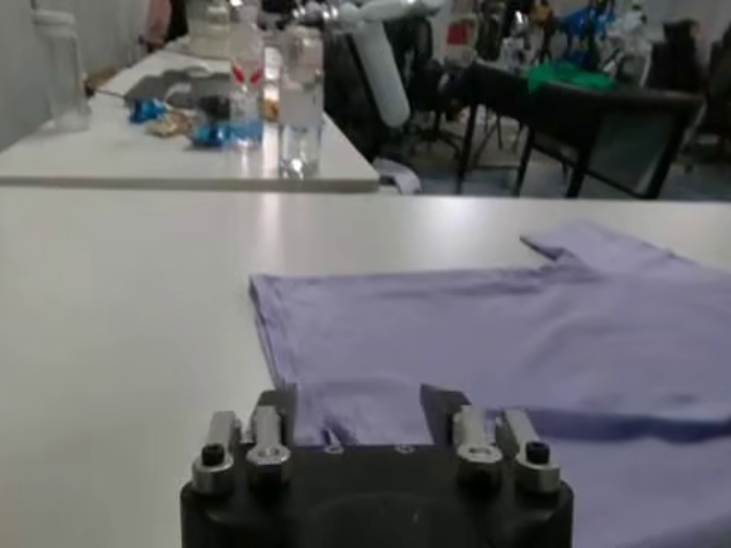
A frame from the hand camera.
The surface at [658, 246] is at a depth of 640 mm.
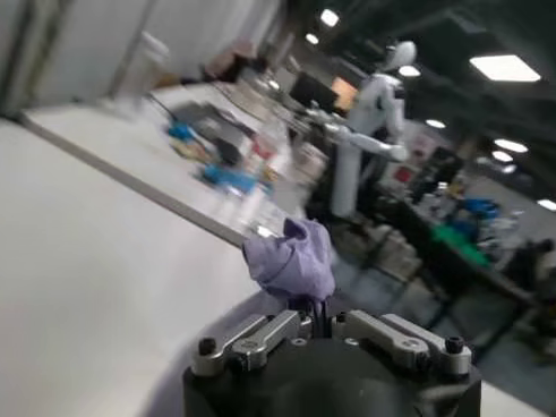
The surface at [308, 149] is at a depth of 699 mm.
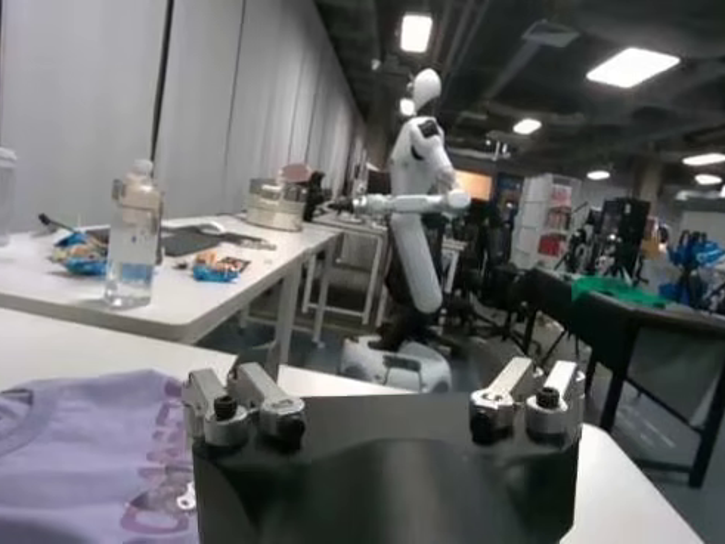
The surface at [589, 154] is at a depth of 6021 mm.
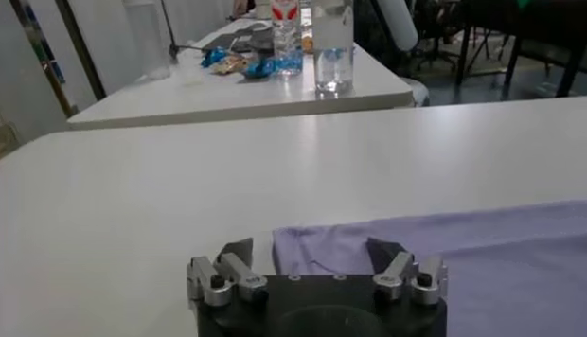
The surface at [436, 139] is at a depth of 364 mm.
